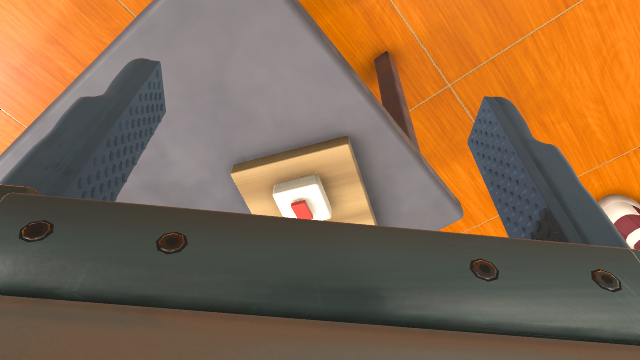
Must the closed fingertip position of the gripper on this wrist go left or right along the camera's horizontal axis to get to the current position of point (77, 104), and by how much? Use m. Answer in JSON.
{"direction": "left", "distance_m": 0.067}

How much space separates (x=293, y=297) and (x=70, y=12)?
96.0 centimetres

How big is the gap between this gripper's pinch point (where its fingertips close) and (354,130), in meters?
0.304

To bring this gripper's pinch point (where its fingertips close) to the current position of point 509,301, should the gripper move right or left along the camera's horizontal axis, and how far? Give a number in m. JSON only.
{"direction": "right", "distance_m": 0.028}

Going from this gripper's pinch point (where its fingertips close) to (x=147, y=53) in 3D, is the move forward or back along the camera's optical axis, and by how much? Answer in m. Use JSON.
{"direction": "forward", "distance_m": 0.255}

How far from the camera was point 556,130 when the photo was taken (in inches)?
38.46

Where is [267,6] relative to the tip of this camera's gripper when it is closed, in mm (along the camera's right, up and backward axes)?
(-46, 122, -228)

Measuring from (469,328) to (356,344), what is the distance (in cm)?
1.8

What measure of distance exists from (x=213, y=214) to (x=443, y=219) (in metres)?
0.488

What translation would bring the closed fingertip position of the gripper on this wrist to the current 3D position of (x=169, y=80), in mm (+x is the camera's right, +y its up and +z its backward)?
(-144, 68, -271)

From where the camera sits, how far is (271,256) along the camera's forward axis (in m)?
0.071

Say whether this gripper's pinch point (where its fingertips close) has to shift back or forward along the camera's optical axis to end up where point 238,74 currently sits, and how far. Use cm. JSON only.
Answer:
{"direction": "forward", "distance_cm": 26.6}

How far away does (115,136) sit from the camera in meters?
0.121

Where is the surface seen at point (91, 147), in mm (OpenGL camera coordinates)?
(-56, 8, -110)

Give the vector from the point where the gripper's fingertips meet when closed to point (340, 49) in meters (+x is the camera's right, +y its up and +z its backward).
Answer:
(0.039, 0.225, -0.714)

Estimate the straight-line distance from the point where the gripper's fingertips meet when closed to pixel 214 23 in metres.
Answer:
0.278

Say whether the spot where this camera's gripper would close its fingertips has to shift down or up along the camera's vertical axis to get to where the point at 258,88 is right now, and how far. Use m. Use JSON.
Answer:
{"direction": "up", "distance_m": 0.061}

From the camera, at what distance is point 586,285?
74 millimetres

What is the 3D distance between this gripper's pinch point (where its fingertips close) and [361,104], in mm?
290

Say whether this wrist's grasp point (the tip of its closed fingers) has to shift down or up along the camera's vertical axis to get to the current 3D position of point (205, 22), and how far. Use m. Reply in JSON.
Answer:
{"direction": "up", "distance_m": 0.111}
